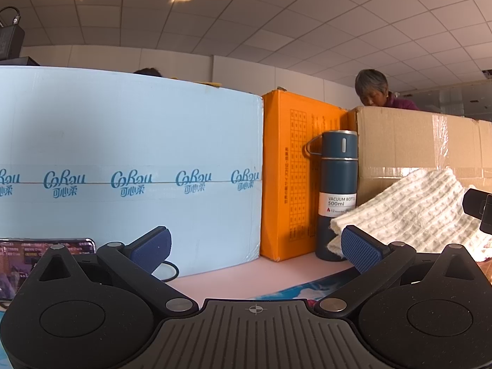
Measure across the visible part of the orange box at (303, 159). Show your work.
Real size: about 28.2 cm
Edge pixels: (302, 254), (304, 96)
Size in pixels = sqrt((304 - 302)^2 + (254 - 96)^2) = 158 px
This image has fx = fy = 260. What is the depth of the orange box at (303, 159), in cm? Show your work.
Depth = focal length * real size / size in pixels = 260 * 28.2 / 158 = 46.4 cm
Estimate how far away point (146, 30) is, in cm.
296.3
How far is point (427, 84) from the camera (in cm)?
442.1
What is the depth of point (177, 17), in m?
2.739
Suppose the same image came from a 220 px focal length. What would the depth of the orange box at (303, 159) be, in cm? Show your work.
Depth = focal length * real size / size in pixels = 220 * 28.2 / 158 = 39.3 cm
